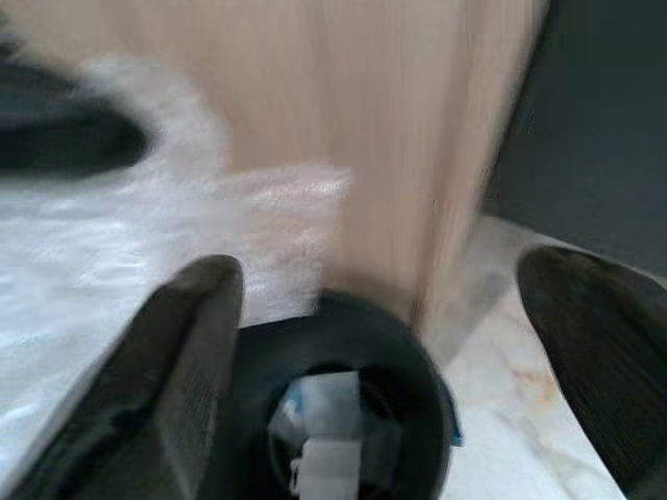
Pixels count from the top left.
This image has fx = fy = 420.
77 cm: is the point at (537, 101) farther than that from the camera? Return JSON.
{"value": false}
I'd like to know which is nearer the camera: the point at (621, 289) or the point at (200, 22). Return JSON.
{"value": "point at (621, 289)"}
Estimate depth: the point at (587, 476). [cm] Return JSON.
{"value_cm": 63}
Can you estimate how far the point at (537, 101) is from the point at (552, 286)? [cm] Return JSON.
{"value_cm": 39}
Depth reading at the point at (292, 121)? [cm] Return JSON.
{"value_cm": 37}
Answer this for the image: the point at (552, 286) closer to the camera than the point at (630, 481)? Return JSON.
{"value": false}
